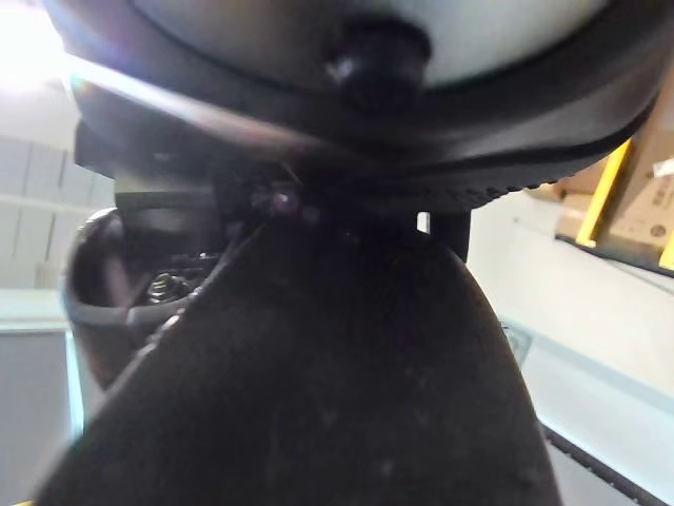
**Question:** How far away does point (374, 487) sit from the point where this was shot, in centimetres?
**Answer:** roughly 4.3 centimetres

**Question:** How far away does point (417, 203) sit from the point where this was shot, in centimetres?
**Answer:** roughly 8.1 centimetres

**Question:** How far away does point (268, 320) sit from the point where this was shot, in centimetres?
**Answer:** roughly 5.6 centimetres

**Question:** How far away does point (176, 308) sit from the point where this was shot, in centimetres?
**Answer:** roughly 6.8 centimetres

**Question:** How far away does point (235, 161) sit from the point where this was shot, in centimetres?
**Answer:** roughly 6.4 centimetres

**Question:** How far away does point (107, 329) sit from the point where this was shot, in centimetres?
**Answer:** roughly 6.7 centimetres

